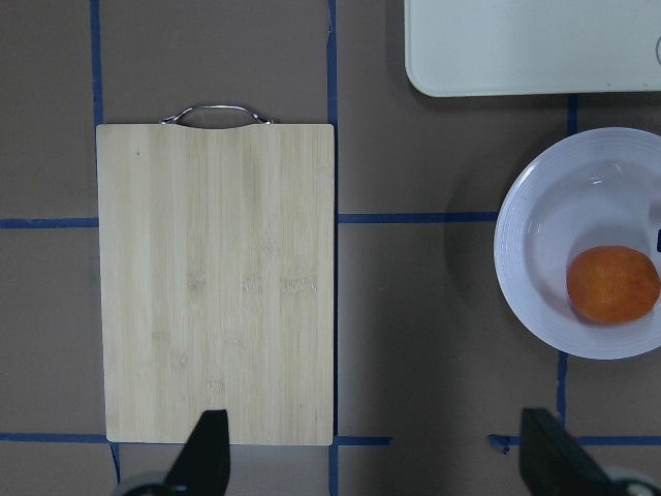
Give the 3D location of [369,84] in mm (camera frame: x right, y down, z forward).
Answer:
(34, -165, 483)

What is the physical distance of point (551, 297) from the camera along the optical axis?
0.479 metres

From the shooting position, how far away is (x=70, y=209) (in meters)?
0.502

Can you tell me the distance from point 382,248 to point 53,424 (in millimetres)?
409

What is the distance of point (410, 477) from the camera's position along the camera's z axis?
51.6 cm

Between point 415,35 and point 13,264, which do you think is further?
point 13,264

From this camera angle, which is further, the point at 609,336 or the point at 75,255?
the point at 75,255

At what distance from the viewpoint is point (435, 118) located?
485 millimetres

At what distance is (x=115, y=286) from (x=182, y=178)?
0.443 ft

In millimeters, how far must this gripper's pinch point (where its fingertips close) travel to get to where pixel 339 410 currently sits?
371

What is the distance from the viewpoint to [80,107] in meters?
0.493

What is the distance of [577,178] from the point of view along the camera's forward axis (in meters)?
0.468

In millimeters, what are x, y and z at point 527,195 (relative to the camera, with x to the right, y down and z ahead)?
(185, -49, 460)

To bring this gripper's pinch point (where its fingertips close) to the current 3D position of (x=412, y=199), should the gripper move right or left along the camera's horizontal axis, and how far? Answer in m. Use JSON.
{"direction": "right", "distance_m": 0.068}

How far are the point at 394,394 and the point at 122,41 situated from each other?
46.2cm

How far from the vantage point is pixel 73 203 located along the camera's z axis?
501 millimetres

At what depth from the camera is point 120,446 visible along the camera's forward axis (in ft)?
1.714

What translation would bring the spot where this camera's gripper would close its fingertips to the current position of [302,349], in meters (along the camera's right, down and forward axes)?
(-0.046, 0.049, 0.339)

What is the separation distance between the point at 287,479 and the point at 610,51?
55.7cm

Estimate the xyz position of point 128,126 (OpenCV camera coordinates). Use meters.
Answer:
(-0.211, -0.123, 0.488)

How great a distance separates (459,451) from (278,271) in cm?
27.4

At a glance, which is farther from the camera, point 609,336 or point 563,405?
point 563,405

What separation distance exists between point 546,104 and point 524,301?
19.9 cm

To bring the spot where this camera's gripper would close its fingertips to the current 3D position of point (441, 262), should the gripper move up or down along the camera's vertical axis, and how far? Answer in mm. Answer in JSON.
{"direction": "up", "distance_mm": 42}

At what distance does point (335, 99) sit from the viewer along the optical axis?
1.593 feet
